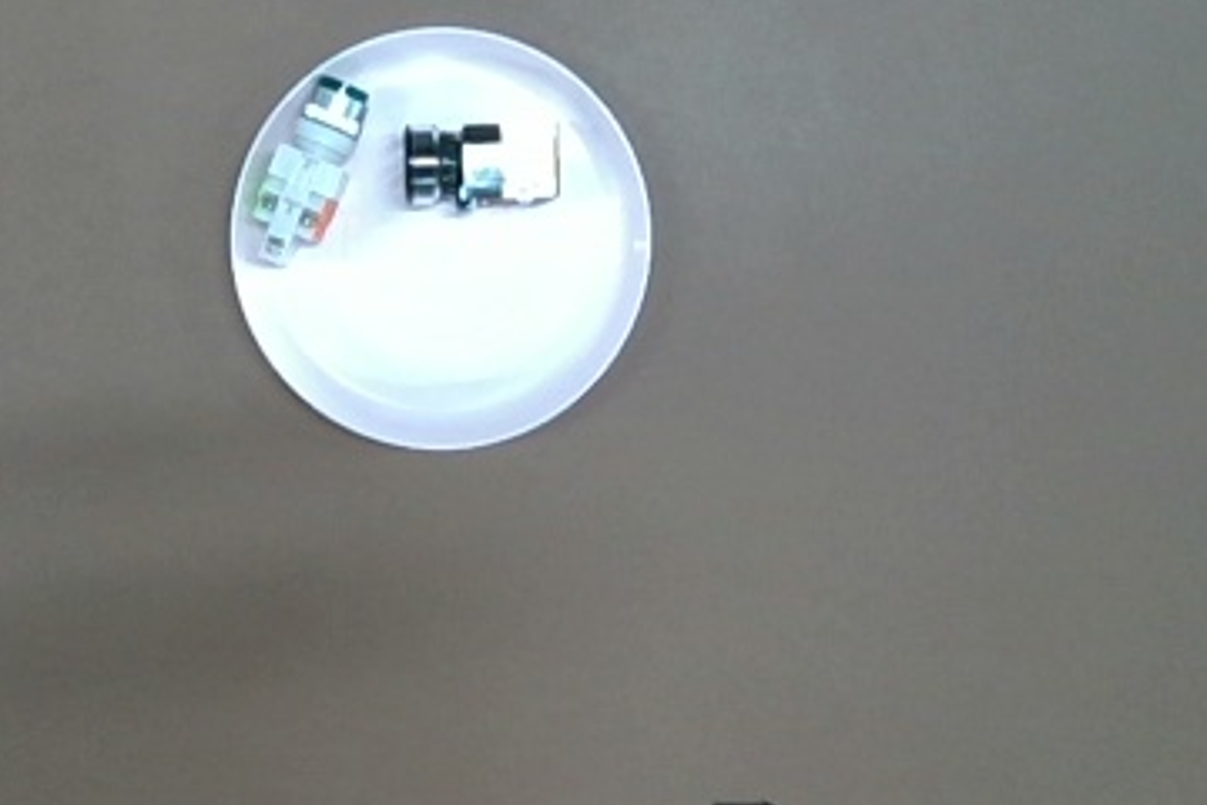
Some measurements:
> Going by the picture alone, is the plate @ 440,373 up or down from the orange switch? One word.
Down.
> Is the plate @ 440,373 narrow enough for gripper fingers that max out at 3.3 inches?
No.
